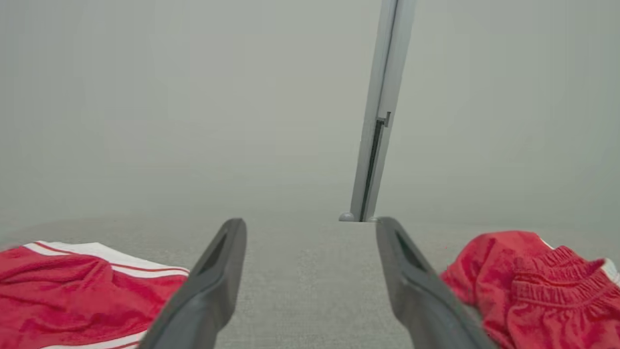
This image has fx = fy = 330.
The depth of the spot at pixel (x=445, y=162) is 0.791 metres.
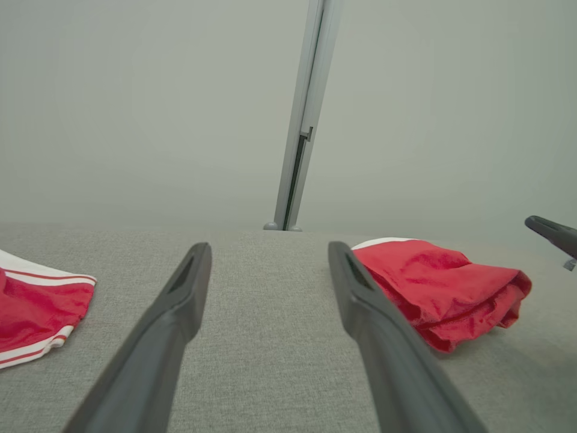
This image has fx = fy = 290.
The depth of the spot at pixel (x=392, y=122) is 0.742 metres.
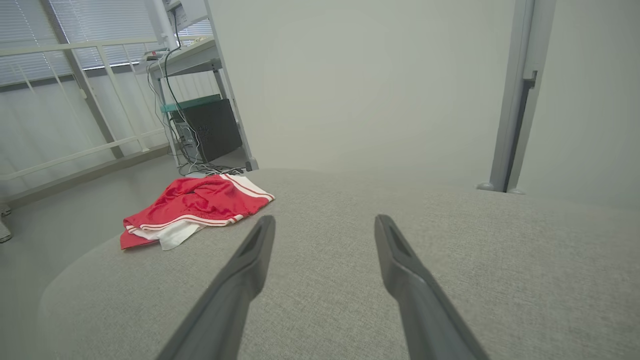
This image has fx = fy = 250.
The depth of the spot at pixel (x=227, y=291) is 0.069 metres.
